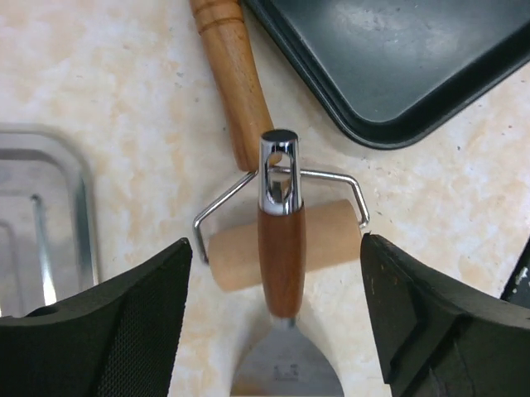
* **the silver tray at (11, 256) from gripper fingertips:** 0.233 metres
